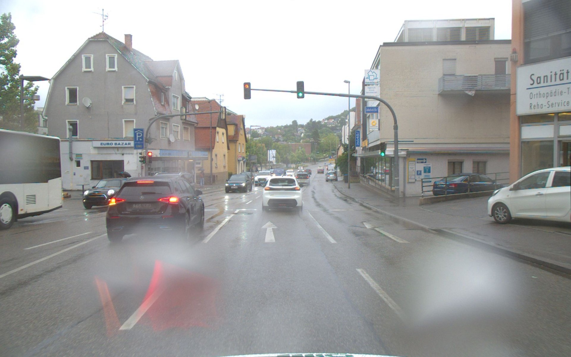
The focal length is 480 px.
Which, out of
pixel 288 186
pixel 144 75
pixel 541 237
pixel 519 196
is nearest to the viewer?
pixel 541 237

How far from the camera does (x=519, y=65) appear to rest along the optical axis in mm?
15835

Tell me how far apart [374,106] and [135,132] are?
1813 cm

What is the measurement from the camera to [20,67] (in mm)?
24577

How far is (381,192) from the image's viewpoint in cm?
3518

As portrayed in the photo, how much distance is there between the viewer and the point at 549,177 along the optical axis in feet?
40.2

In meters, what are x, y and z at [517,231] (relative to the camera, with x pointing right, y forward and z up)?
(5.57, 11.77, -1.30)

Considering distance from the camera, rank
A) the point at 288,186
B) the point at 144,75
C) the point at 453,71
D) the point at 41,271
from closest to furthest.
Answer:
the point at 41,271 < the point at 288,186 < the point at 453,71 < the point at 144,75

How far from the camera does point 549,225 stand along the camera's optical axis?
1239cm

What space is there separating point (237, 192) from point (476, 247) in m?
31.1

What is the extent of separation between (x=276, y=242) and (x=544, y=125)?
9.90m

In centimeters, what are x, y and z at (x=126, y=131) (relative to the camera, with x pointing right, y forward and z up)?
(-1479, 4336, 381)

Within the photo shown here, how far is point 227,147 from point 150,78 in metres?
28.0

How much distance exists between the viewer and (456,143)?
36015 millimetres

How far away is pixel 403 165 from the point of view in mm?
28945

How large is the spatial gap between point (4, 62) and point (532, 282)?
2562cm

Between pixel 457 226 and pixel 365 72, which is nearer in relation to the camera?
pixel 457 226

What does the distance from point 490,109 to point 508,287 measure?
1257 inches

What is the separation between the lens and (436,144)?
36147mm

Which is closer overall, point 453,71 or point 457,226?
point 457,226

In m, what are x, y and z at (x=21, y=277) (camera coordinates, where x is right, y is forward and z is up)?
(-4.06, 7.26, -1.46)

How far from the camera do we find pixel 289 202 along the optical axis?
1888 centimetres
